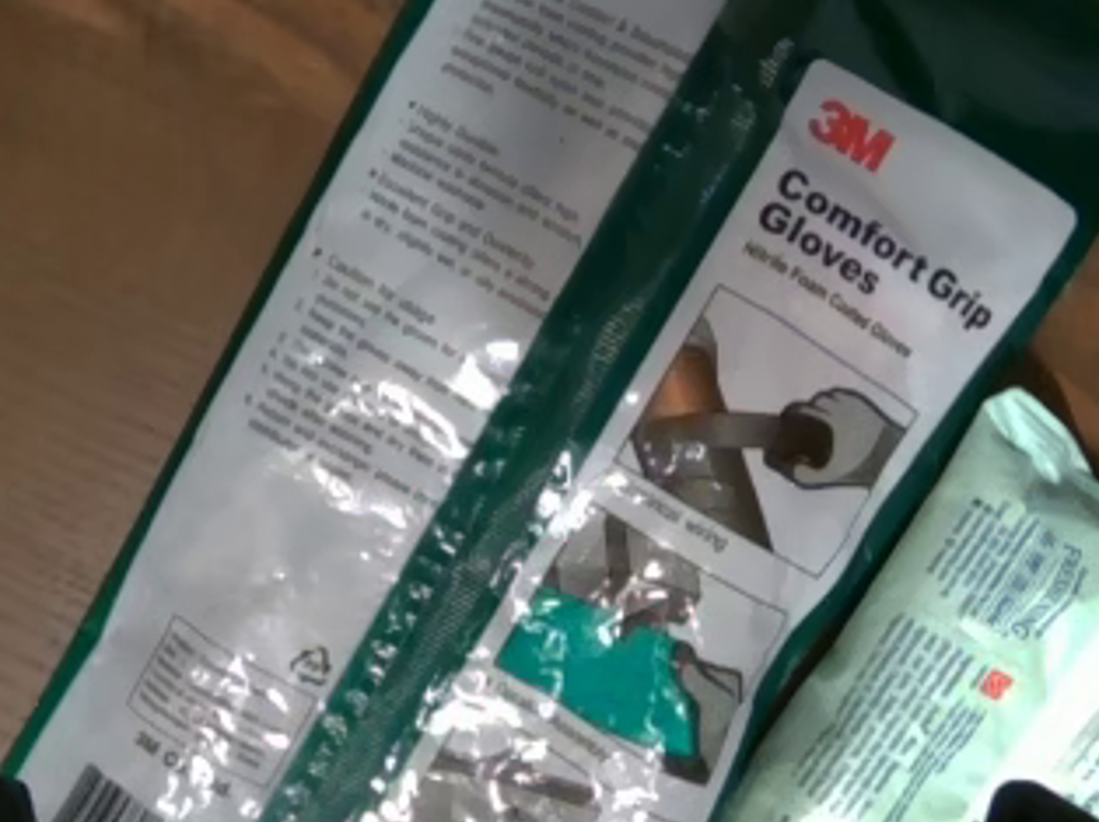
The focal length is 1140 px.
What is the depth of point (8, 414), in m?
0.24
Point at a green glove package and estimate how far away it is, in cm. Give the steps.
Position in the image: (747, 138)
Edges: (249, 314), (800, 653)
Size in the image = sqrt((800 - 249)^2 + (653 - 314)^2) = 647 px
True size: about 12.8 cm
Distance from the camera = focal length * true size / size in the image = 1140 * 12.8 / 647 = 22.6 cm
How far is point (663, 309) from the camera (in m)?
0.21
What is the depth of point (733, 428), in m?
0.21
